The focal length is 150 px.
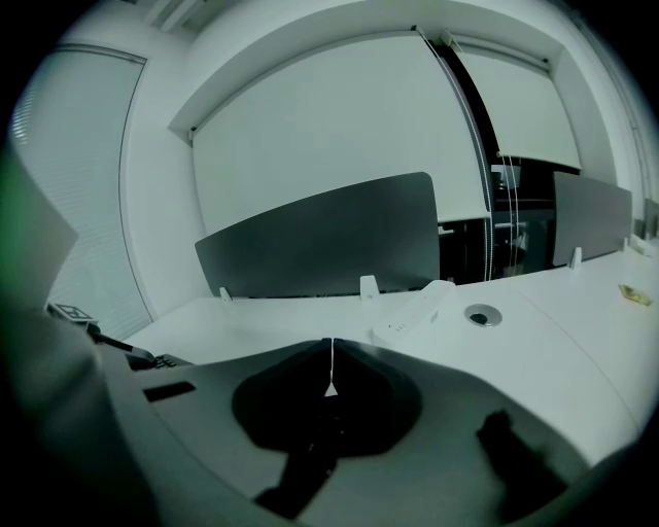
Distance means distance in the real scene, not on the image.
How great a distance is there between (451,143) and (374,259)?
475 mm

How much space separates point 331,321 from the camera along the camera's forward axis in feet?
0.999

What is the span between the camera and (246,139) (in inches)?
20.66

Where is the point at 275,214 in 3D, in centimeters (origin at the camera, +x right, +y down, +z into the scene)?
(-14.2, -11.8, 36.2)

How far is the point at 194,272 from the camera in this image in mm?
676

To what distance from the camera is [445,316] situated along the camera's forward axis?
0.230 metres

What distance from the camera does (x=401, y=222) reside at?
0.292m

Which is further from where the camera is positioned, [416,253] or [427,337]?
[416,253]

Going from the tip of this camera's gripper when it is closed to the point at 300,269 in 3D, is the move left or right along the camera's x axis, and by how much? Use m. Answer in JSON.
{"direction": "left", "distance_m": 0.077}

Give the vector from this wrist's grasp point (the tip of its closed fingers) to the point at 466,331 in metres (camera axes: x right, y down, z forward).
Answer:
(0.213, 0.054, 0.077)

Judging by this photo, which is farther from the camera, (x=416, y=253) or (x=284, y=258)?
(x=284, y=258)

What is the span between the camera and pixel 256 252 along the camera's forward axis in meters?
0.417

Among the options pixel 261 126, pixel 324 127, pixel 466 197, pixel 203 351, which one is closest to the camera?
pixel 203 351

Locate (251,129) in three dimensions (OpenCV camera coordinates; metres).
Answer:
(-0.352, -0.577, 0.506)

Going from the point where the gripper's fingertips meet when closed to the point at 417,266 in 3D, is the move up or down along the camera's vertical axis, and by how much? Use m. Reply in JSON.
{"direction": "up", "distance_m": 0.045}

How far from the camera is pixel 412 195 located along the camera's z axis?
0.269 metres

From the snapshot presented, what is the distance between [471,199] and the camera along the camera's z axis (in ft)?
1.259

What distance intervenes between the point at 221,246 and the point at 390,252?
0.512 m

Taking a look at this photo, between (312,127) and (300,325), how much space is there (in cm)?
63.5

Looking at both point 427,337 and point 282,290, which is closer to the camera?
point 427,337

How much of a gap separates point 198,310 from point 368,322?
0.638 metres

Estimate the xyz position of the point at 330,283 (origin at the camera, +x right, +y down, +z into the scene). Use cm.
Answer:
(-0.7, 5.3, 38.2)

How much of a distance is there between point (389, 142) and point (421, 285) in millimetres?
445

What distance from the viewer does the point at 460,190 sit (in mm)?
388

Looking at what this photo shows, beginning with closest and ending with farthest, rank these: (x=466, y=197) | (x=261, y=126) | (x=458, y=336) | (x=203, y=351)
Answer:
(x=458, y=336) < (x=203, y=351) < (x=466, y=197) < (x=261, y=126)

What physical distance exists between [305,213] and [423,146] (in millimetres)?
435

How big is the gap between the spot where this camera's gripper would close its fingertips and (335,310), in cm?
24.3
